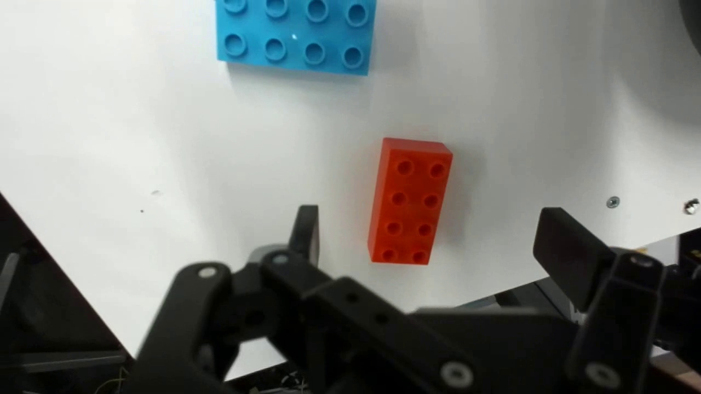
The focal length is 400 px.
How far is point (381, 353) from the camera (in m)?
0.075
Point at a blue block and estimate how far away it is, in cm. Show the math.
Location: (296, 34)
Edge pixels: (216, 38), (372, 38)
Apparent size = 372 − 216 = 156 px
Actual size ≈ 6.7 cm
Distance = focal length × actual size / apparent size = 400 × 6.7 / 156 = 17.2 cm
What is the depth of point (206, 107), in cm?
20.2
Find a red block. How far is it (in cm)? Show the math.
Location: (411, 205)
Edge pixels: (400, 264), (419, 140)
Apparent size = √((419 − 400)² + (264 − 140)²) = 125 px
Actual size ≈ 6.8 cm
Distance = focal length × actual size / apparent size = 400 × 6.8 / 125 = 21.8 cm
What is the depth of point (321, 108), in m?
0.206
